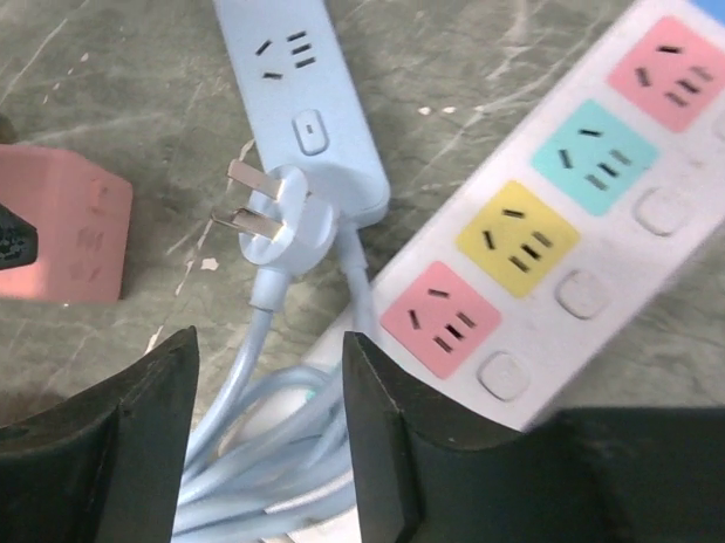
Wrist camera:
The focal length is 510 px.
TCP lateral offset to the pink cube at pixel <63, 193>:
left by 8 cm
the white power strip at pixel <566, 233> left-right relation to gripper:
right
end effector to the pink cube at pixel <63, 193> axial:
6 cm
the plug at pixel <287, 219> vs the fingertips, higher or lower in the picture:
higher
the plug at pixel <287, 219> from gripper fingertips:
5 cm
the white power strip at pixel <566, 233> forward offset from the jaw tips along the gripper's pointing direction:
5 cm
